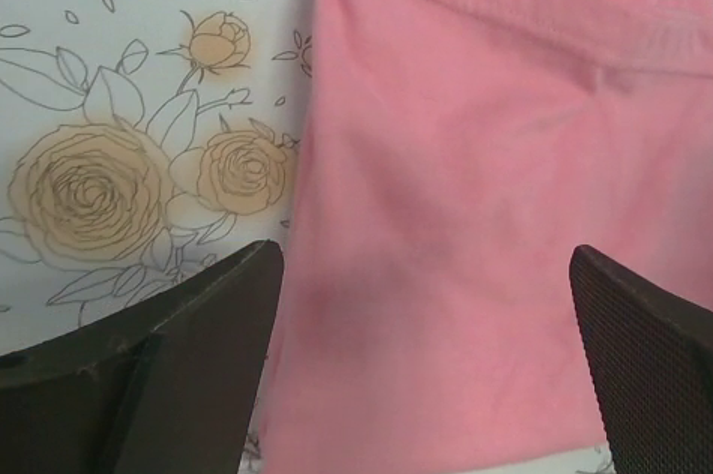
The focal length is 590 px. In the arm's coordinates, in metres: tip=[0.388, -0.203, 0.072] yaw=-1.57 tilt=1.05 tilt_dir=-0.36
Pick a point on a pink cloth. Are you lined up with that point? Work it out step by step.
Pink cloth: at (526, 90)
Spot straight below the gripper: (355, 251)
Offset right in the image ≈ 0.064 m
Offset up in the image ≈ 0.057 m
Image right, in the arm's axes = (cos(yaw), sin(yaw)) = (cos(-1.57), sin(-1.57)) = (0.001, -1.000)
Image up, in the arm's axes = (-sin(yaw), cos(yaw)) = (1.000, 0.001)
Move = offset right · image right + offset up · image up = 0.064 · (0.001, -1.000) + 0.057 · (1.000, 0.001) = (0.057, -0.064) m
New position = tip + move = (0.388, -0.203) + (0.057, -0.064) = (0.445, -0.267) m
Distance to move = √(0.057² + (-0.064)²) = 0.086 m
Lined up (within 0.02 m)? 0.086 ≥ 0.02, so no
